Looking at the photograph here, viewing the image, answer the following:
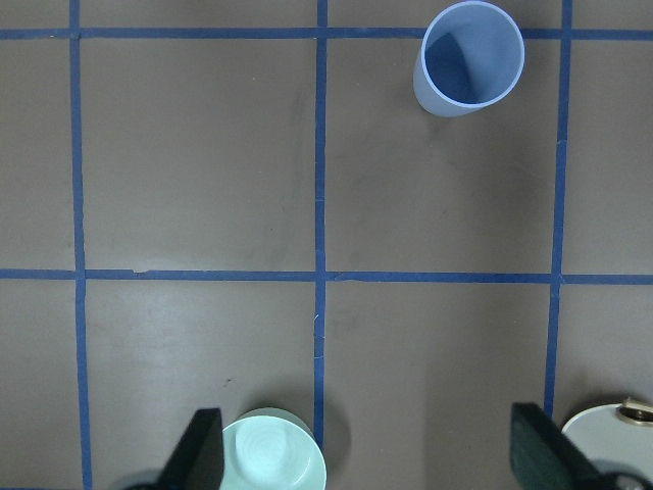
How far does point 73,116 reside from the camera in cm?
46.8

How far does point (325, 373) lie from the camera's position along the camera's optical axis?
0.490 metres

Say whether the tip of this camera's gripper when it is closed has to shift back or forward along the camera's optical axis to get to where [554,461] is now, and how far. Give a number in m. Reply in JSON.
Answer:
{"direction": "back", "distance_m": 0.043}

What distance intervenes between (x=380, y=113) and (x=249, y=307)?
0.234 m

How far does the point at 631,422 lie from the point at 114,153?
1.850ft

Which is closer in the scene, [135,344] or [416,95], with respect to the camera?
[416,95]

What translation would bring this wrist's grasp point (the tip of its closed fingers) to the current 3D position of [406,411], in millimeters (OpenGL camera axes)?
(70, -114, -333)

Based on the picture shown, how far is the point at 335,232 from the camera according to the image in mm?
476

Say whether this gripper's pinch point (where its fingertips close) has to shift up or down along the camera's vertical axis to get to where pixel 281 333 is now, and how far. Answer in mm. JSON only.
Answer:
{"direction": "down", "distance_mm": 31}

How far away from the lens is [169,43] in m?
0.459

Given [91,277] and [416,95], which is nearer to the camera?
[416,95]

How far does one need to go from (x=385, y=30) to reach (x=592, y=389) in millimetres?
419

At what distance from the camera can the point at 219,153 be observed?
0.470 m

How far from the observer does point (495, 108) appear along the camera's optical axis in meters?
0.463

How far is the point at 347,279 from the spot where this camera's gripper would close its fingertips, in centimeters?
32.1

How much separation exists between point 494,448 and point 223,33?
50.2 centimetres

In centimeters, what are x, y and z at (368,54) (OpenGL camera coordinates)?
(4.0, 18.6, -45.9)

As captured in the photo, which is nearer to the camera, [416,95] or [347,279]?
[416,95]

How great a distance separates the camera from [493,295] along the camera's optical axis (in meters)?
0.480

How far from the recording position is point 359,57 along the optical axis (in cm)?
45.9

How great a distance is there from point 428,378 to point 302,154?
0.261 metres

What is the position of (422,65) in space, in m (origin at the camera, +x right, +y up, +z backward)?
(0.072, 0.137, -0.358)

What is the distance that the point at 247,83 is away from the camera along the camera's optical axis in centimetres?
46.2

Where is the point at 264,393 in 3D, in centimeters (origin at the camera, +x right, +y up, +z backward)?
(-6.6, -15.3, -49.3)

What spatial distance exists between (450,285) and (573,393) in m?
0.173
